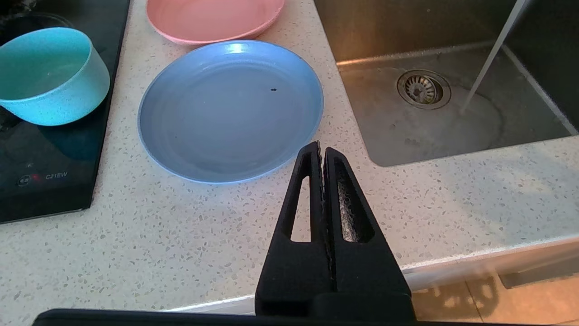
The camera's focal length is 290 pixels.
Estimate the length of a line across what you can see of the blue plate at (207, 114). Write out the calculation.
True span: about 20.0 cm
Edges: (137, 122), (323, 102)
Span in pixels = sqrt((323 - 137)^2 + (122 - 102)^2) = 187 px
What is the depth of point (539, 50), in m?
0.623
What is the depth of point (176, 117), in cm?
33.5
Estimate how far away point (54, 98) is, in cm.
28.9
